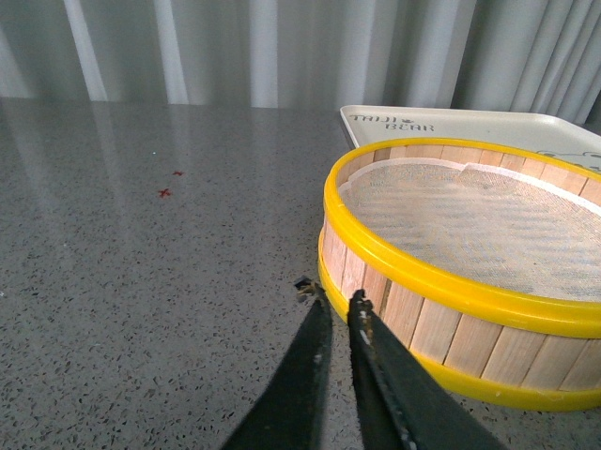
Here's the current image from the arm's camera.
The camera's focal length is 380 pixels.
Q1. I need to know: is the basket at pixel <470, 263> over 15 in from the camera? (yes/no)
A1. No

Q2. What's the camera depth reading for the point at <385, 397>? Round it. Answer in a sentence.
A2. The camera is 3 in from the point at <385, 397>.

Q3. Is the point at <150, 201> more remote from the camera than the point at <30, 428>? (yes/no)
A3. Yes

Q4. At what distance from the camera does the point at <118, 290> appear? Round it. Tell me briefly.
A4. Roughly 10 in from the viewpoint.

